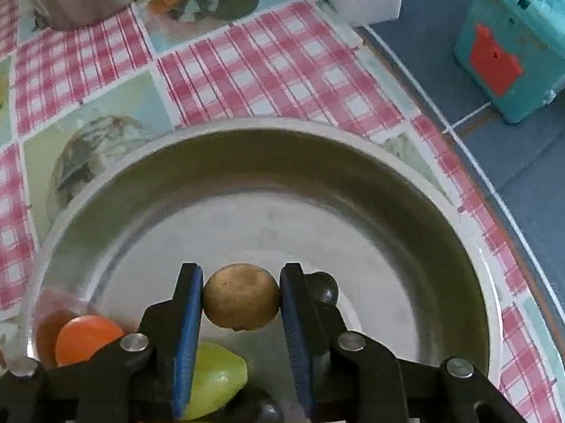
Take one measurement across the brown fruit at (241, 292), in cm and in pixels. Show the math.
Physical span ≈ 2.3 cm
Edges: (241, 263), (241, 331)
Span in the image = 331 - 263 = 68 px
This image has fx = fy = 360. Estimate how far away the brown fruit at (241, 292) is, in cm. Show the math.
Depth = focal length · physical span / span in the image = 360 · 2.3 / 68 = 12.2 cm
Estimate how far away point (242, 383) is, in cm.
14.4
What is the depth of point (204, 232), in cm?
19.2
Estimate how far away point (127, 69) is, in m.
0.248
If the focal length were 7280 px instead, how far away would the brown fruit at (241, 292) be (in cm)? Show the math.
Depth = focal length · physical span / span in the image = 7280 · 2.3 / 68 = 246.2 cm
